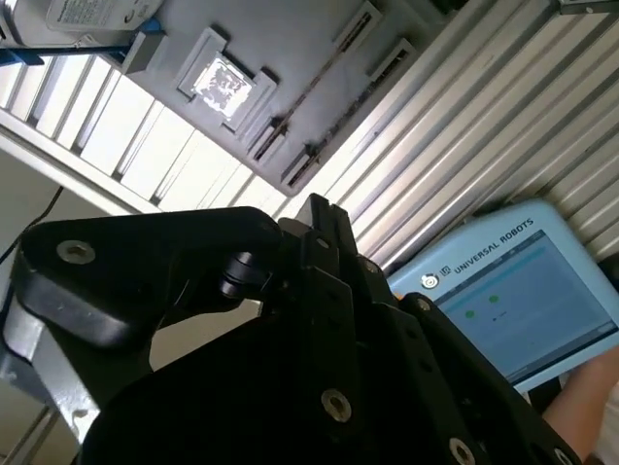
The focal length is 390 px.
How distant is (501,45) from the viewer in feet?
0.973

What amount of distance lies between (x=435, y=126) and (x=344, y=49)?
0.345 feet

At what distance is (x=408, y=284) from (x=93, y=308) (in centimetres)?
33.1

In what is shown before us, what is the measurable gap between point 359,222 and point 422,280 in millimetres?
81

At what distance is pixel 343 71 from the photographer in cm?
29.9

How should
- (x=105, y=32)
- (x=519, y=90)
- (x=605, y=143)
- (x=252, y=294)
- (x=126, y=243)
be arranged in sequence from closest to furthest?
(x=126, y=243) < (x=252, y=294) < (x=105, y=32) < (x=519, y=90) < (x=605, y=143)

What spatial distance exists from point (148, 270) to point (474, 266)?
0.336m

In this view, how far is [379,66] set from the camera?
0.288 m

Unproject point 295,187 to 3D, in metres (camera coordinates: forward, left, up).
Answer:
(0.347, 0.012, 0.041)

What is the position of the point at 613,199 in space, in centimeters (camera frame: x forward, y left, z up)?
(36.0, -28.8, 3.1)

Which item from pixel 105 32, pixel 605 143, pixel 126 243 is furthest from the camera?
pixel 605 143

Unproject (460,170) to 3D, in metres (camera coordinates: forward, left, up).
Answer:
(0.346, -0.136, 0.056)

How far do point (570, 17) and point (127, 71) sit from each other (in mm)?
330

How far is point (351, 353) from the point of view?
75mm

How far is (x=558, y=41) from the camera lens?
0.295 m

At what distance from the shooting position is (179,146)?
338 mm

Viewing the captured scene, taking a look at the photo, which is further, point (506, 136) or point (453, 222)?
point (453, 222)

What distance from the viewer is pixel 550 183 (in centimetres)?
35.2

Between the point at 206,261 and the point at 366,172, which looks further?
the point at 366,172

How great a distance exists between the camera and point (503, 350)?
0.410 metres

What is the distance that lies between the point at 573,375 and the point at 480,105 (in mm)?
659

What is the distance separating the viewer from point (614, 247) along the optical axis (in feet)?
1.260

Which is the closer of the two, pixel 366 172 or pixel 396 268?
pixel 366 172
